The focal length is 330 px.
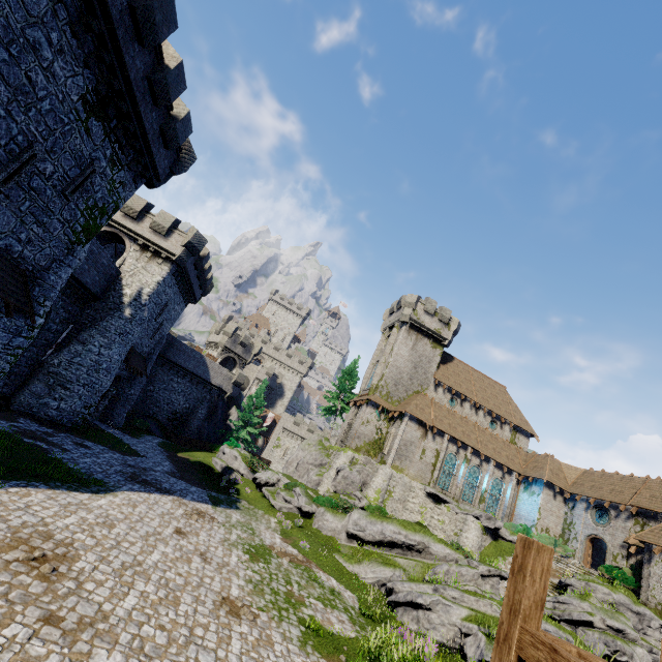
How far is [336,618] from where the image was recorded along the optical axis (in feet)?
41.2

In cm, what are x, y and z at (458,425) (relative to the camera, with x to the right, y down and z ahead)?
(1404, 1040, 3638)

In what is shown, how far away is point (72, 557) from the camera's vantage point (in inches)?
329

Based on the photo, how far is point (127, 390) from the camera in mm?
30859

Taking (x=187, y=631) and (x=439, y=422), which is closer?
(x=187, y=631)

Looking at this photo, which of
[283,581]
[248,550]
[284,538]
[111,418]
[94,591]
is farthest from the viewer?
[111,418]

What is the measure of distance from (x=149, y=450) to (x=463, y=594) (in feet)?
80.1

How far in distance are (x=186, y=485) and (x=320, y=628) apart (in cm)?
1313

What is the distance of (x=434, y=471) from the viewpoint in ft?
109

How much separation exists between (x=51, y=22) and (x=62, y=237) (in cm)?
777

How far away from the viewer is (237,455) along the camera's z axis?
30875mm

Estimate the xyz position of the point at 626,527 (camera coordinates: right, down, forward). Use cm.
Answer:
(2493, 1654, 2794)

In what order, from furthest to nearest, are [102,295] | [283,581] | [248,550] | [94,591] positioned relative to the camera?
[102,295], [248,550], [283,581], [94,591]

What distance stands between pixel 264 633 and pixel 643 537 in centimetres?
2942

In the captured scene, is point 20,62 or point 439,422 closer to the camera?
point 20,62

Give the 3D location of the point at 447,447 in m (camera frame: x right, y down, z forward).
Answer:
(12.22, 12.22, 34.75)

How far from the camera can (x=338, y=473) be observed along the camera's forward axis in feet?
105

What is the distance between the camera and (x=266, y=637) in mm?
9109

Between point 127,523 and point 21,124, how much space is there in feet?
44.8

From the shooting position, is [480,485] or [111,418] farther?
[480,485]

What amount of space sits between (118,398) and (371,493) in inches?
978

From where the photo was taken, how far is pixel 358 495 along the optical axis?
29500 mm

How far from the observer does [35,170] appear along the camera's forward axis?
11.8 m
